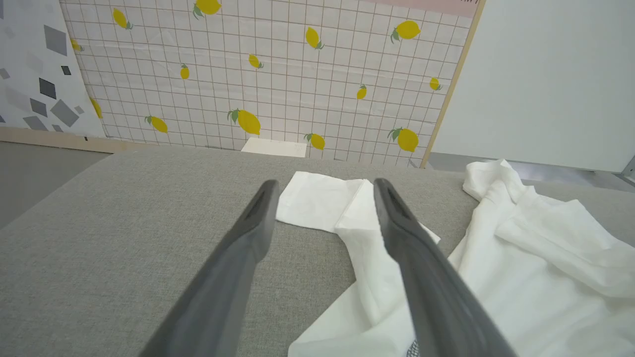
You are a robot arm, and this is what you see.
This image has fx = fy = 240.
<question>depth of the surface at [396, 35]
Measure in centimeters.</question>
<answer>about 74.2 cm</answer>
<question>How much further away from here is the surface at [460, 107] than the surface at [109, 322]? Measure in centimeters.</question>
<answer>about 86.8 cm</answer>
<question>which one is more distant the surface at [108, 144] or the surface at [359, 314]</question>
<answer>the surface at [108, 144]</answer>
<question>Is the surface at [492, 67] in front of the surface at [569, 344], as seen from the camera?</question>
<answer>nope</answer>
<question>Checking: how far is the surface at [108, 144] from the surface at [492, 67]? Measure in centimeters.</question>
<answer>about 158.6 cm</answer>
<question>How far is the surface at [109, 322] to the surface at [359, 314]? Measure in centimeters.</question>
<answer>about 18.5 cm</answer>
